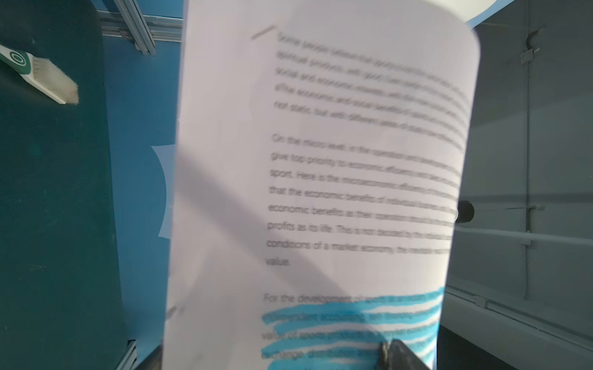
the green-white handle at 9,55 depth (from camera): 26.5 centimetres
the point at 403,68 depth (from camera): 9.1 centimetres
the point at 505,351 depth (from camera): 212.5 centimetres
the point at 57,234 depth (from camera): 33.0 centimetres
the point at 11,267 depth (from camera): 25.0 centimetres
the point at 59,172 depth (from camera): 34.7 centimetres
